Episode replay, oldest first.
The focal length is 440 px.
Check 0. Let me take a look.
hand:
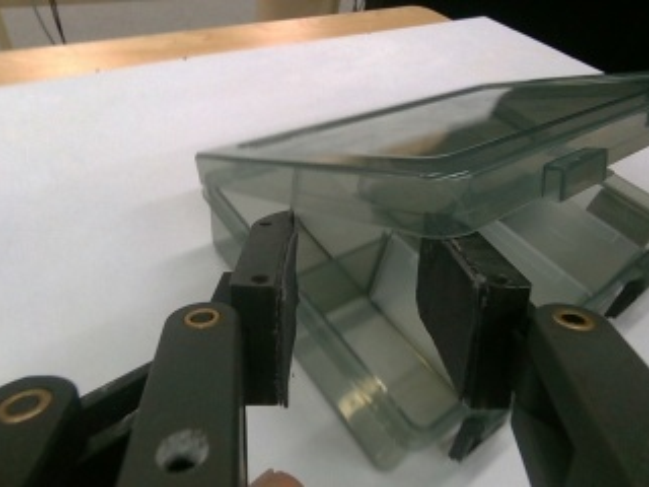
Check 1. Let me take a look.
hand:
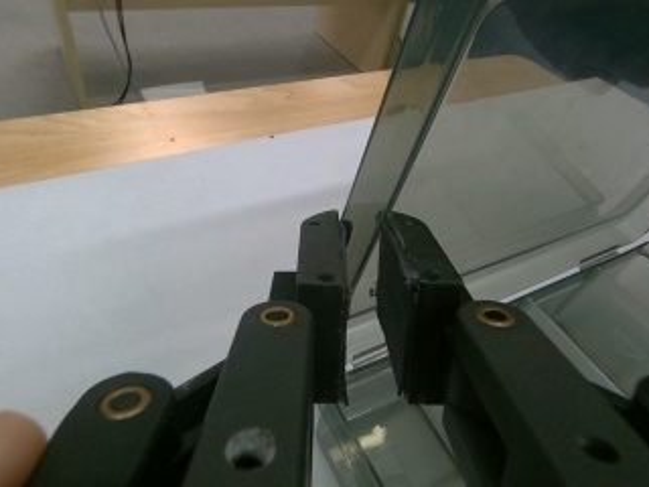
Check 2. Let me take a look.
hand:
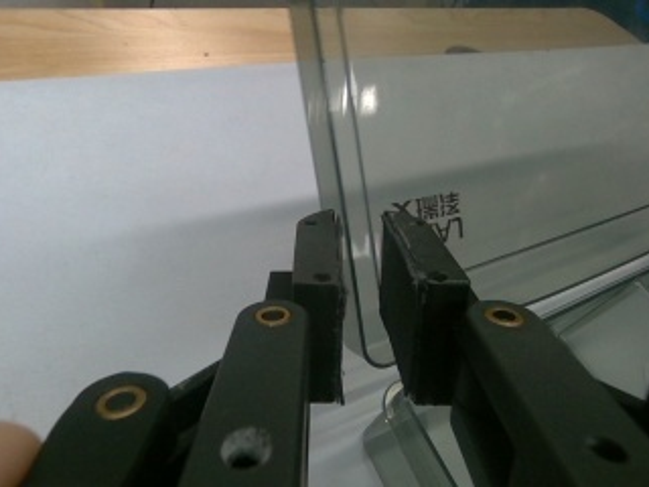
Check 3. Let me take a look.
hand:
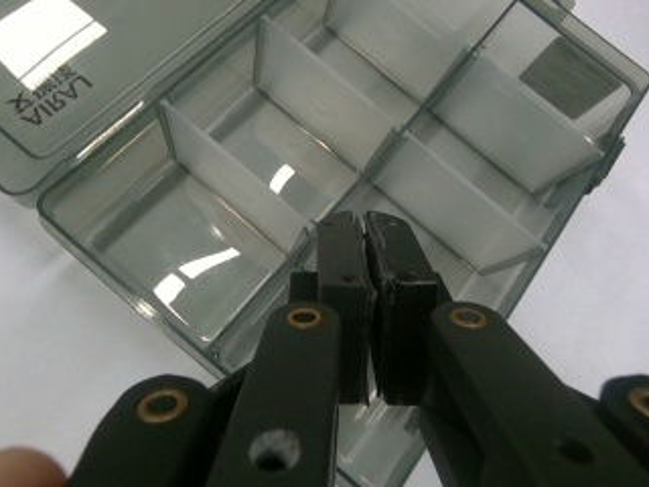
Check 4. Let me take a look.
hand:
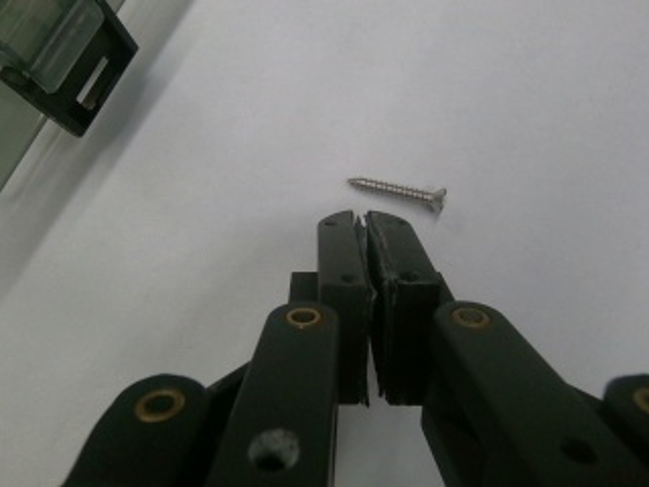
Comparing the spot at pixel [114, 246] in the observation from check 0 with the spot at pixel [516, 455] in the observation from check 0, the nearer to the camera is the spot at pixel [516, 455] in the observation from check 0.
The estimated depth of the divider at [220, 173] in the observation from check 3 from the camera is 15.4 cm.
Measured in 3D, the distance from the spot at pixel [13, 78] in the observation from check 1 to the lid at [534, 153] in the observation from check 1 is 186.4 cm.
